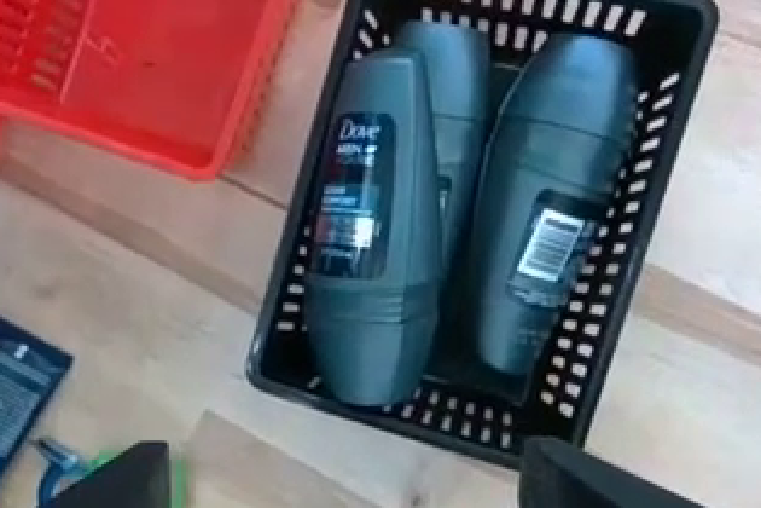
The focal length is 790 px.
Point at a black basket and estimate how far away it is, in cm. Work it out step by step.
Position in the image: (525, 1)
Opposite edges: (308, 147), (645, 243)
Size in pixels = √((645 - 308)² + (243 - 147)²) = 350 px
Actual size ≈ 11.0 cm
Depth = focal length · actual size / size in pixels = 790 · 11.0 / 350 = 24.8 cm
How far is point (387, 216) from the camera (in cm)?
23.9
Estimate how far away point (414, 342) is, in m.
0.25
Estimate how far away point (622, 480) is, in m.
0.10
